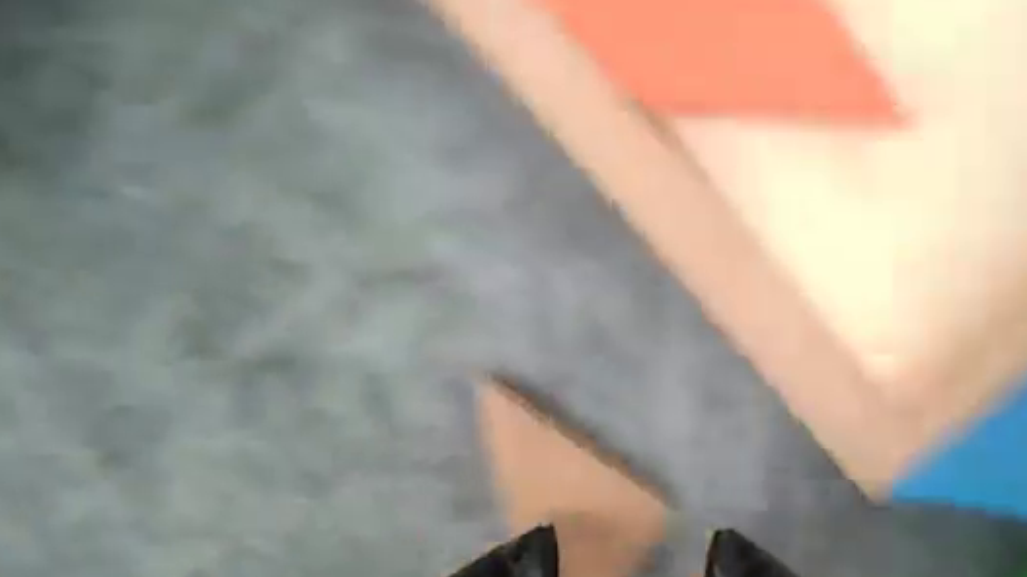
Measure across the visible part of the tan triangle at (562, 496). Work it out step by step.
True size: about 1.9 cm
Opposite edges: (508, 523), (625, 466)
Size in the image = sqrt((625 - 508)^2 + (523 - 466)^2) = 130 px
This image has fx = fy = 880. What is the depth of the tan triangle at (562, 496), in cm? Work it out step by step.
Depth = focal length * true size / size in the image = 880 * 1.9 / 130 = 12.9 cm
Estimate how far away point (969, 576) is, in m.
0.145
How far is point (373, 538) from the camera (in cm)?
13.3
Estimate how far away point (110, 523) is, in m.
0.128
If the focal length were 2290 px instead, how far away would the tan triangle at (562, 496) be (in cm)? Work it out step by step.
Depth = focal length * true size / size in the image = 2290 * 1.9 / 130 = 33.5 cm
